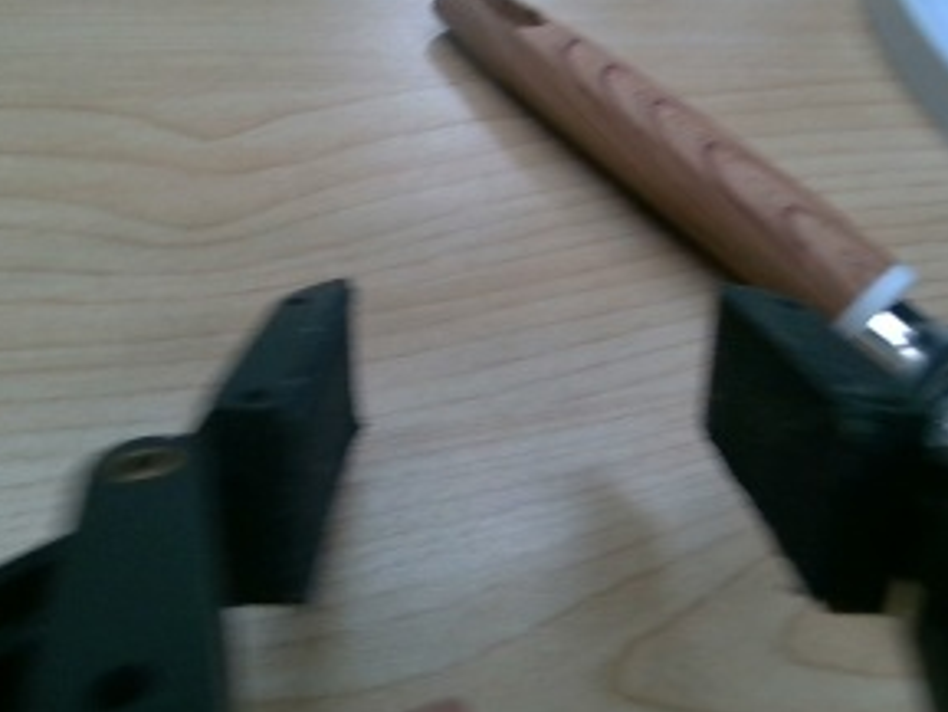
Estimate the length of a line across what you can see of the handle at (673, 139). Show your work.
Physical size ~ 2.0 cm
Edges: (637, 191), (694, 111)
Size in the image = sqrt((694 - 637)**2 + (191 - 111)**2) = 98 px
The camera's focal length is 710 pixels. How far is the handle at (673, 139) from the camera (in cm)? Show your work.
Distance = focal length * physical size / size in the image = 710 * 2.0 / 98 = 14.5 cm
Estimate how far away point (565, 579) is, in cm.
10.9
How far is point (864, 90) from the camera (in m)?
0.19
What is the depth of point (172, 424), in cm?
11.6
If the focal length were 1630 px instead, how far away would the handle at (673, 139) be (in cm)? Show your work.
Distance = focal length * physical size / size in the image = 1630 * 2.0 / 98 = 33.3 cm
